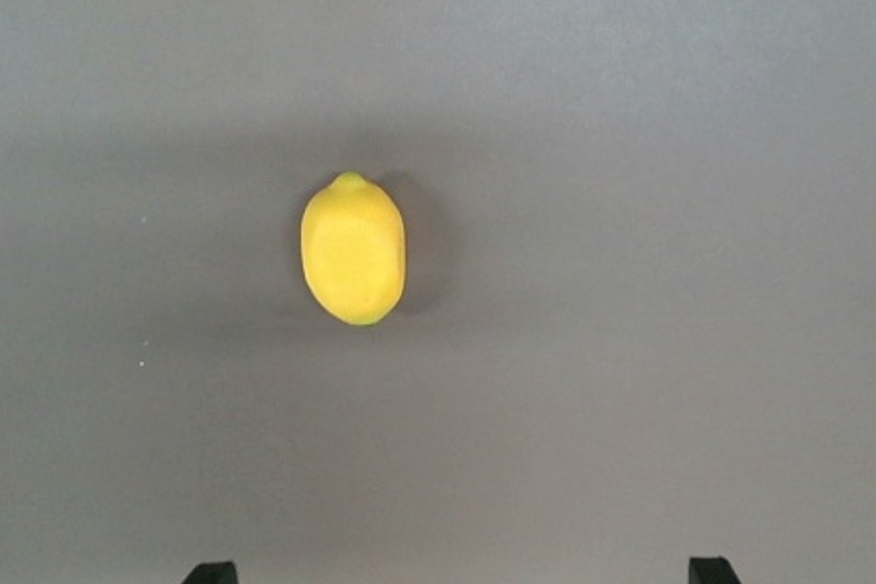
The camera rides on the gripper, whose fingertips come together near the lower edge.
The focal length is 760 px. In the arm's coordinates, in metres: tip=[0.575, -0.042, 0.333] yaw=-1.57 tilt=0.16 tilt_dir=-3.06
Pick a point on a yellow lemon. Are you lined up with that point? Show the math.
Yellow lemon: pixel (349, 225)
Going straight down, the gripper lands at: (485, 247)
Error right in the picture ≈ -0.076 m
Error up in the picture ≈ 0.025 m
Picture right, in the arm's axes = (cos(yaw), sin(yaw)) = (cos(-1.57), sin(-1.57)) = (0.001, -1.000)
Picture up, in the arm's axes = (-sin(yaw), cos(yaw)) = (1.000, 0.001)
Move = error right × picture right + error up × picture up = -0.076 × (0.001, -1.000) + 0.025 × (1.000, 0.001) = (0.025, 0.076) m
New position = tip + move = (0.575, -0.042) + (0.025, 0.076) = (0.600, 0.034) m
Distance to move = √(0.025² + 0.076²) = 0.080 m
Lined up (within 0.02 m)? 0.080 ≥ 0.02, so no
